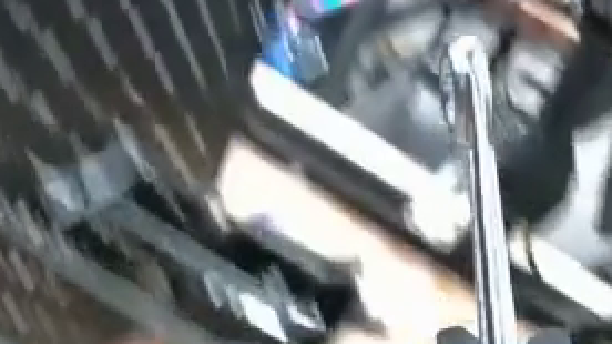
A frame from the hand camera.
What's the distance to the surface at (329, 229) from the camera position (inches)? 29.7 inches
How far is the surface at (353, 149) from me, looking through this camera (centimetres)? 89.8 centimetres
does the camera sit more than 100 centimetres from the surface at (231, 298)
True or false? False
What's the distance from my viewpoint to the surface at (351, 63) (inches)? 99.2 inches
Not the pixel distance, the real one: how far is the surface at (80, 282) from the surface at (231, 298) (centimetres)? 10.0 centimetres
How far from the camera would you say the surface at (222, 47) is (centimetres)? 41.1 centimetres
